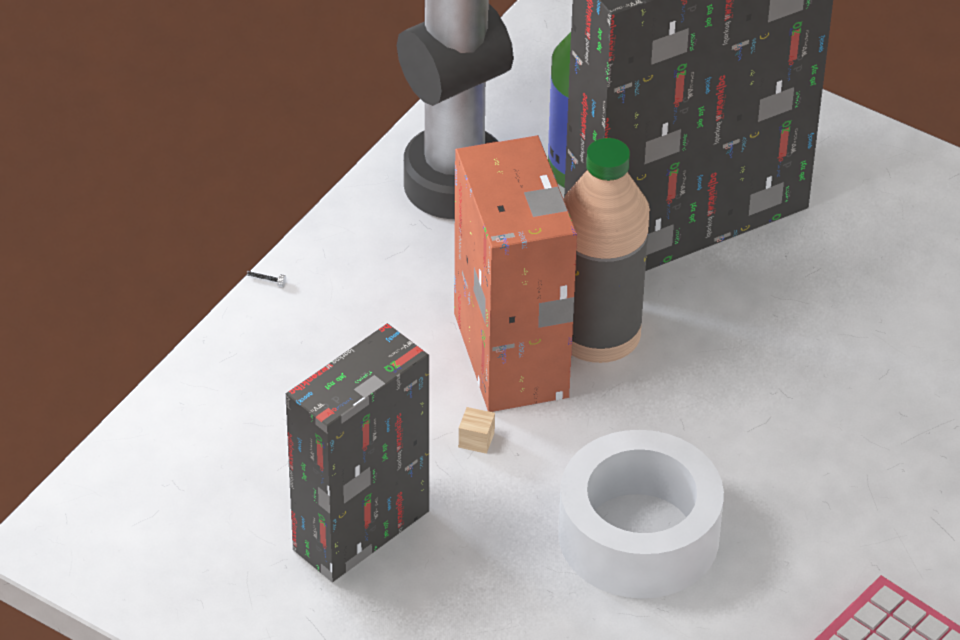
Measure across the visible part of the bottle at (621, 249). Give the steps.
Physical size: about 5.1 cm
Edges: (576, 251), (646, 248)
Size in pixels = sqrt((646 - 576)^2 + (251 - 248)^2) = 70 px
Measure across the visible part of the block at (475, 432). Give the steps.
Physical size: about 2.9 cm
Edges: (472, 450), (480, 410)
Size in pixels = sqrt((480 - 472)^2 + (450 - 410)^2) = 41 px
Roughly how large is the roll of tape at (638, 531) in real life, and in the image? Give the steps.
Physical size: about 12.2 cm
Edges: (633, 597), (646, 430)
Size in pixels = sqrt((646 - 633)^2 + (597 - 430)^2) = 168 px
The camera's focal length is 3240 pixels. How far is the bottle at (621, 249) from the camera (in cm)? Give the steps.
Distance from the camera = focal length * physical size / size in pixels = 3240 * 5.1 / 70 = 236.1 cm
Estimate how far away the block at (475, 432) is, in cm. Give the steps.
Distance from the camera = focal length * physical size / size in pixels = 3240 * 2.9 / 41 = 229.2 cm
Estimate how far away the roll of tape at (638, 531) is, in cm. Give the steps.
Distance from the camera = focal length * physical size / size in pixels = 3240 * 12.2 / 168 = 235.3 cm
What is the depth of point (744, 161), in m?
2.417
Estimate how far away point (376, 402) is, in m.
2.146
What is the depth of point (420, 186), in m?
2.466
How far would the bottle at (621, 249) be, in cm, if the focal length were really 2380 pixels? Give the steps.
Distance from the camera = focal length * physical size / size in pixels = 2380 * 5.1 / 70 = 173.4 cm
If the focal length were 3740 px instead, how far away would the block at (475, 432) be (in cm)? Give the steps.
Distance from the camera = focal length * physical size / size in pixels = 3740 * 2.9 / 41 = 264.5 cm
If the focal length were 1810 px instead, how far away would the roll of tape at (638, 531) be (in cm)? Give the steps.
Distance from the camera = focal length * physical size / size in pixels = 1810 * 12.2 / 168 = 131.4 cm
